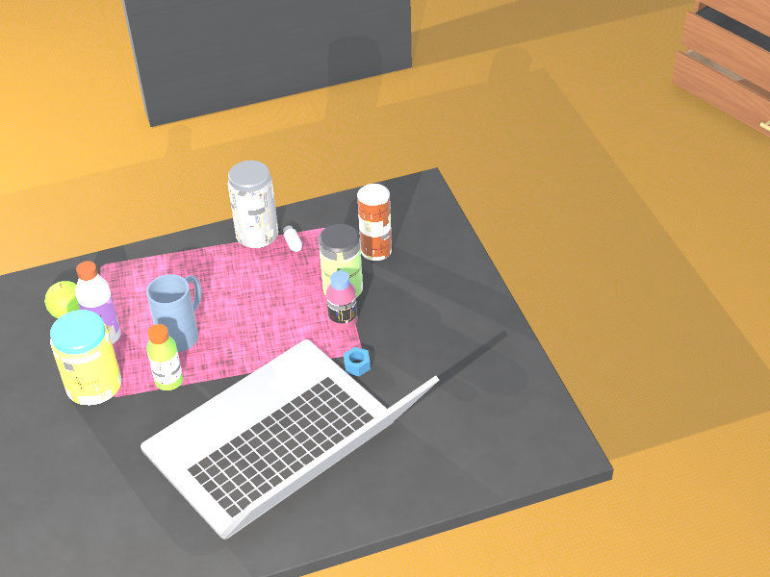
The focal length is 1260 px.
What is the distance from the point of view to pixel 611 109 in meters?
3.461

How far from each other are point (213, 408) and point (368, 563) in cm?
71.2

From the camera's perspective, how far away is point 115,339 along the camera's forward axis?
2.017 metres

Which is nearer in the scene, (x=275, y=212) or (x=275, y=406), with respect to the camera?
(x=275, y=406)

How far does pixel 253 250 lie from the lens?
215.8 cm

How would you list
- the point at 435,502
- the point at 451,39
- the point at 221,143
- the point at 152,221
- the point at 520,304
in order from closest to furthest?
1. the point at 435,502
2. the point at 520,304
3. the point at 152,221
4. the point at 221,143
5. the point at 451,39

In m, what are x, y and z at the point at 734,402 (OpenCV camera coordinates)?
(0.760, 0.248, 2.726)

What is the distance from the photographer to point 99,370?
1878mm

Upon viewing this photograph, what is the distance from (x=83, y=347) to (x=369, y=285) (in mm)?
496

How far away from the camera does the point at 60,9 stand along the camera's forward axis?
3899 millimetres

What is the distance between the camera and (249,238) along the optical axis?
7.015ft

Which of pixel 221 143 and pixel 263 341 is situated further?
pixel 221 143

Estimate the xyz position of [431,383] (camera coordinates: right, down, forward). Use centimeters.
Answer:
(6.3, 12.9, 170.2)

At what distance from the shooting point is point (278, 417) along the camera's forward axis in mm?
1882

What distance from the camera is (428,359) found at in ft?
6.472

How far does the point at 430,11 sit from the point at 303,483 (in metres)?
2.343

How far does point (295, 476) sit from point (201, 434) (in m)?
0.311

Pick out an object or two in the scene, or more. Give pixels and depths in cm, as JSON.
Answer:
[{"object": "laptop", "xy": [269, 436], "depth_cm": 185.8}, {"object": "can", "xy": [341, 254], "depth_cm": 198.1}]
